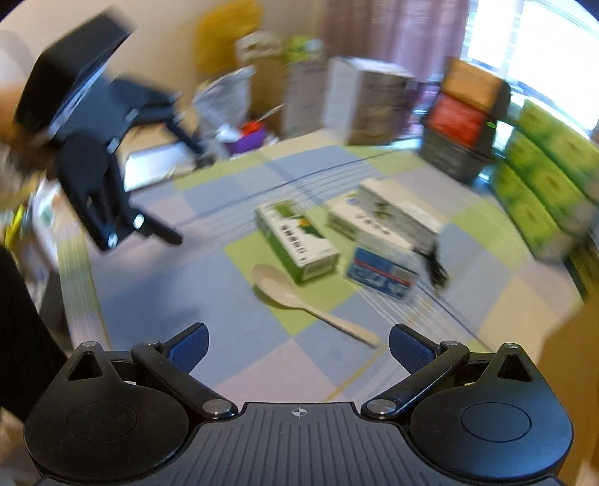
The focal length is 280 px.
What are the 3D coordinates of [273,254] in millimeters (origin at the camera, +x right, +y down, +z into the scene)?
(-31, -5, 340)

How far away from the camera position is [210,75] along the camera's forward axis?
1.278 m

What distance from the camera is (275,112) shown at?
1111 mm

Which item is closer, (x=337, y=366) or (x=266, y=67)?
(x=337, y=366)

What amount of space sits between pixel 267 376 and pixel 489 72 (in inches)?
25.12

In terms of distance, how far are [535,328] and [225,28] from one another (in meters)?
1.646

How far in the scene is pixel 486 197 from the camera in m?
0.514

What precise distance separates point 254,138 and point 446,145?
77.2cm

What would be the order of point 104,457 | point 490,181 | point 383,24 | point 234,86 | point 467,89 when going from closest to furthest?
1. point 104,457
2. point 467,89
3. point 490,181
4. point 234,86
5. point 383,24

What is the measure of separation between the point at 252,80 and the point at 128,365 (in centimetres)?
131.8

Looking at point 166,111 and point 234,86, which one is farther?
point 234,86

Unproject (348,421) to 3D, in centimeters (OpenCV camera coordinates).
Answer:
(1.1, 3.5, 5.2)

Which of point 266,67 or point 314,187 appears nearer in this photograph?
point 314,187

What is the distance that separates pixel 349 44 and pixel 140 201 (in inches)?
68.43

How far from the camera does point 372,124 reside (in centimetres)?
54.4

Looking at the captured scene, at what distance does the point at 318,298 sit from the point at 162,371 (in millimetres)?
244

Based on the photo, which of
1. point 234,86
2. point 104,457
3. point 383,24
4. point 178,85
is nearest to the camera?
point 104,457

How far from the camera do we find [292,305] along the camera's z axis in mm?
291

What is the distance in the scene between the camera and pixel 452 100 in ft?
1.474

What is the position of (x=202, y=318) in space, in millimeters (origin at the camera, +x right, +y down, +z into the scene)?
(-99, 61, 271)

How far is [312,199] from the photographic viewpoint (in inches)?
16.72

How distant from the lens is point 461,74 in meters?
0.407

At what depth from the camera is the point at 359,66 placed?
442mm
